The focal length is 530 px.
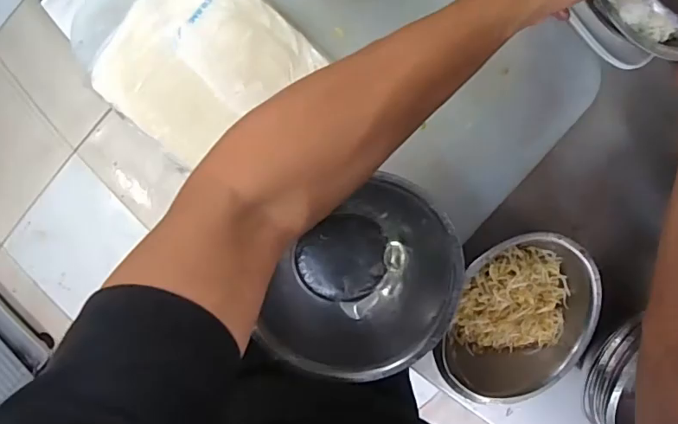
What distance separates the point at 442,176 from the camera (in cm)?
45.8

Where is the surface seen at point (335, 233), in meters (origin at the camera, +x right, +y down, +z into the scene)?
(-0.003, 0.019, 0.466)

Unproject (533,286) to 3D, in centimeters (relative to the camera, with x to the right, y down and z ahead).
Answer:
(18.0, 7.7, 47.7)

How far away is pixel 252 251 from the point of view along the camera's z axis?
0.874 ft

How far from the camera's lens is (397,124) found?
1.010 feet

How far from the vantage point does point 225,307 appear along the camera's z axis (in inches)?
9.26

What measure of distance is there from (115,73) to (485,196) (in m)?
0.342

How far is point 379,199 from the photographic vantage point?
447mm

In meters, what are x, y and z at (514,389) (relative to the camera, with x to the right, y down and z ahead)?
(0.163, 0.179, 0.477)

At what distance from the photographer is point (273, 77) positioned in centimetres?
41.8

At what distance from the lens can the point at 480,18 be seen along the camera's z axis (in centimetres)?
30.2

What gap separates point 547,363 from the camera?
19.31 inches

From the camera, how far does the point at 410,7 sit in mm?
441
